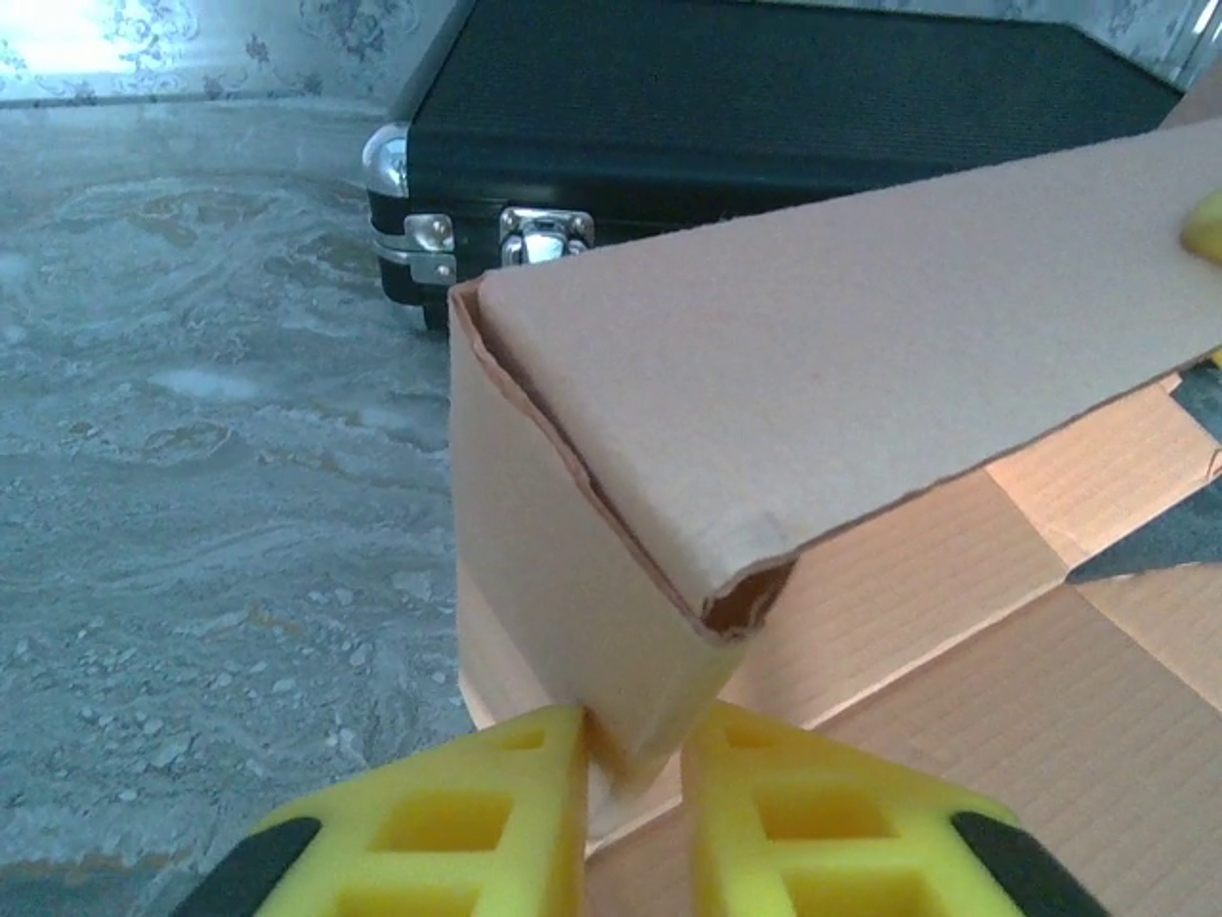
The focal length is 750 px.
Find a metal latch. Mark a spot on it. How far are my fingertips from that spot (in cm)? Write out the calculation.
Where the fingertips would meet: at (630, 741), depth ~ 9.3 cm
Metal latch: at (537, 237), depth ~ 20.9 cm
Ahead = object depth - fingertip depth = 20.9 - 9.3 = 11.6 cm
Right of the fingertips ~ -2.4 cm
Down from the fingertips ~ -9.7 cm
Total distance = sqrt(ahead**2 + right**2 + down**2) = sqrt(11.6**2 + (-2.4)**2 + (-9.7)**2) = 15.3 cm
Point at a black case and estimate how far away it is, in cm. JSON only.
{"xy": [558, 125], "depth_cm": 22.0}
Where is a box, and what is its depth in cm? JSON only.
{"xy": [850, 421], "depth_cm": 6.4}
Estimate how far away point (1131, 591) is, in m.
0.188
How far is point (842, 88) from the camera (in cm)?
26.3
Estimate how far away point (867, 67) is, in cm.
28.4
